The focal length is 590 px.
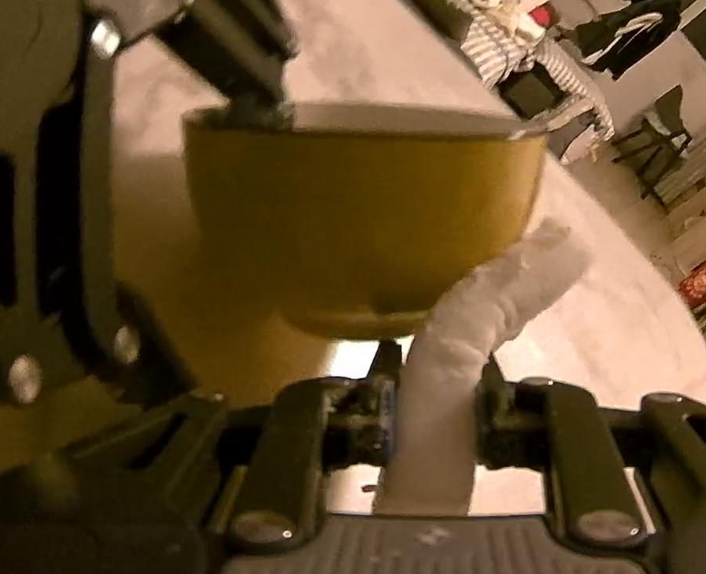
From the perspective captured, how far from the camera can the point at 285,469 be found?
83 mm

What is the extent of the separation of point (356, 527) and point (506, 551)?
0.69 inches

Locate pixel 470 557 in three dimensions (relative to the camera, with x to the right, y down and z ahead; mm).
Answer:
(12, 30, 58)

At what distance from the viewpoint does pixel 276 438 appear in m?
0.091

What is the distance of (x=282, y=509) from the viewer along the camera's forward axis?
7.2 centimetres

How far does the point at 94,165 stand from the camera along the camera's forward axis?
89 millimetres

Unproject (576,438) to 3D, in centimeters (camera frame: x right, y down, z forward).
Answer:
(3.4, 2.5, 8.6)

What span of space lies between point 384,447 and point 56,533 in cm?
6.4

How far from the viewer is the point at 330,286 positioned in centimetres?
14.6

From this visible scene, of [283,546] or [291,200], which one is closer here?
[283,546]

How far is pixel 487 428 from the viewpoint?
105 millimetres

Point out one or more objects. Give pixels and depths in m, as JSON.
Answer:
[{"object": "rolled white cloth", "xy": [460, 357], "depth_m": 0.116}]

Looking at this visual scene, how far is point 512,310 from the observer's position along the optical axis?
12.4cm

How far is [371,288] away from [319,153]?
0.036 meters

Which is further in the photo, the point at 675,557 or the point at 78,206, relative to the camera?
the point at 78,206

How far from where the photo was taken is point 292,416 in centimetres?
9.8

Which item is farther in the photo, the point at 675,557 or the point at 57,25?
the point at 57,25
